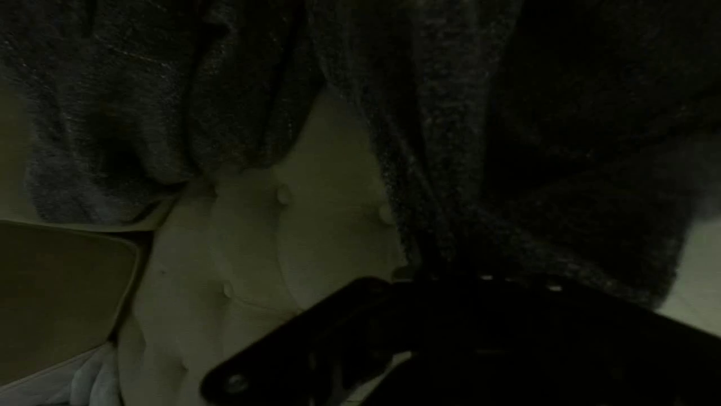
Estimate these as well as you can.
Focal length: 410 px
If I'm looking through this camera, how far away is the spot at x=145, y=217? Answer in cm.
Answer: 54.9 centimetres.
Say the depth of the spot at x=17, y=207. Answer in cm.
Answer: 47.3 centimetres.
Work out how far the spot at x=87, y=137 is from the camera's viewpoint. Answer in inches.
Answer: 13.6 inches.
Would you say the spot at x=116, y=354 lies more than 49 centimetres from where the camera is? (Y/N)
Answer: Y.
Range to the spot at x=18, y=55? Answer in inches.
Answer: 13.2 inches.
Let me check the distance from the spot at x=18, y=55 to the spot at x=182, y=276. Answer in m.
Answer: 0.315 metres.
